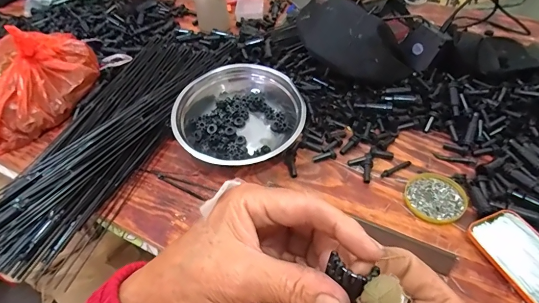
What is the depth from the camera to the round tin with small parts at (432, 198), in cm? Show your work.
Edges: (403, 198), (468, 198)
Physical span across the line of sight ≈ 9.8 cm
Span in the image = 468 − 403 = 65 px
Focal length ≈ 360 px
Distance from the camera = focal length × physical span ÷ span in the image = 360 × 9.8 ÷ 65 = 54.3 cm
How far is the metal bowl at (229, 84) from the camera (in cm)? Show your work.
Edges: (171, 115), (306, 115)
Physical span across the line of sight ≈ 24.1 cm
Span in the image = 306 − 171 = 135 px
Distance from the camera = focal length × physical span ÷ span in the image = 360 × 24.1 ÷ 135 = 64.3 cm
